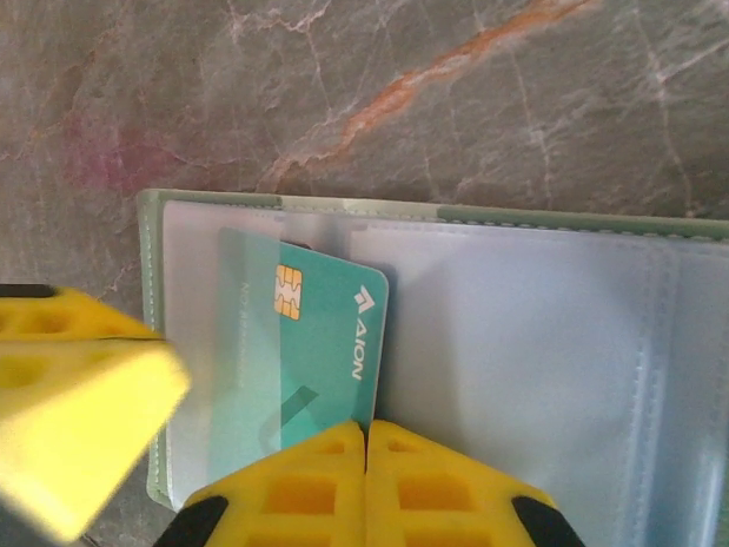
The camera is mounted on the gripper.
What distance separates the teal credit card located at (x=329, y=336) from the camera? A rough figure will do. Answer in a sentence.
Its depth is about 0.10 meters.
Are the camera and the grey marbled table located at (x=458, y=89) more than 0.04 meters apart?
Yes.
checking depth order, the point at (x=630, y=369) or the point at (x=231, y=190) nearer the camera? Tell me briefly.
Closer: the point at (x=630, y=369)
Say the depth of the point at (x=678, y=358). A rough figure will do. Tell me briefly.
Looks like 0.07 meters.
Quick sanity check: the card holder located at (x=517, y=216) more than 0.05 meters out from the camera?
Yes.
